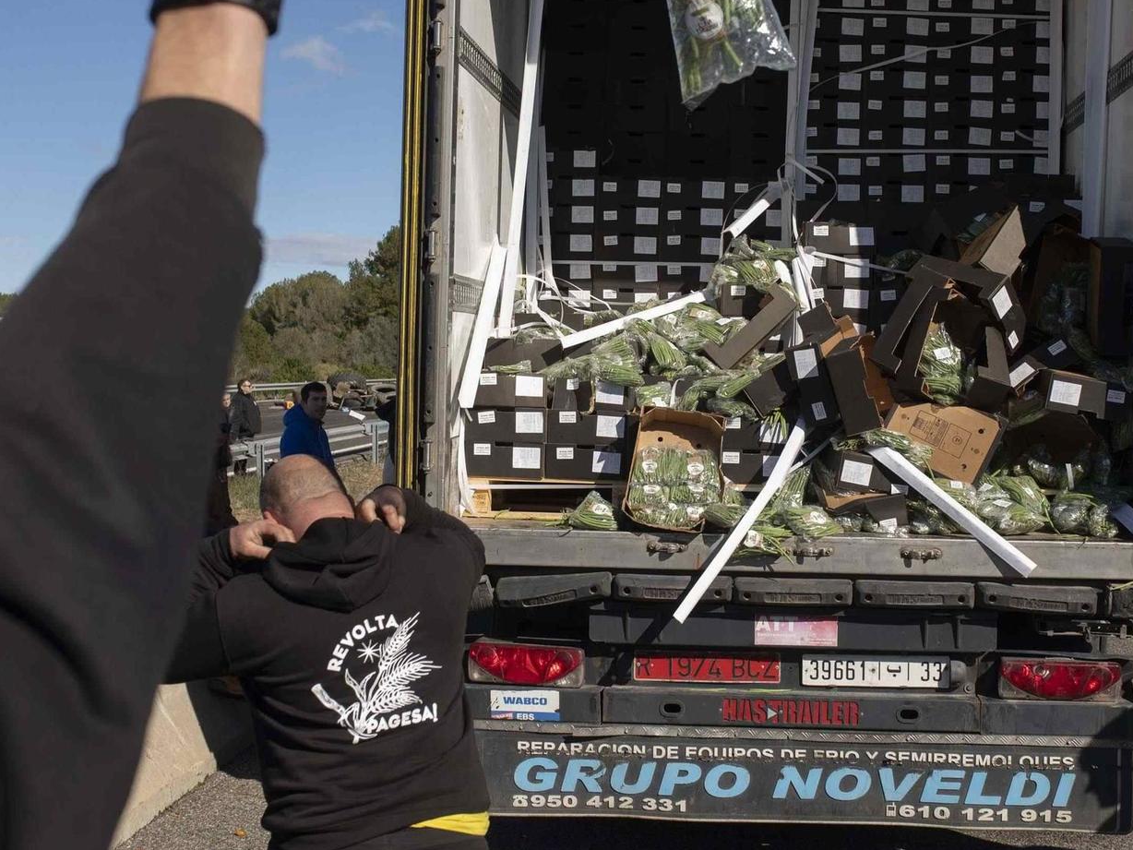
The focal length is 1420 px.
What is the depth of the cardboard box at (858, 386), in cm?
525.4
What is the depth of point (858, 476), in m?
5.188
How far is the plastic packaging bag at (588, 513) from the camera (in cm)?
505.1
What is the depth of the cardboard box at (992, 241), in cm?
605.5
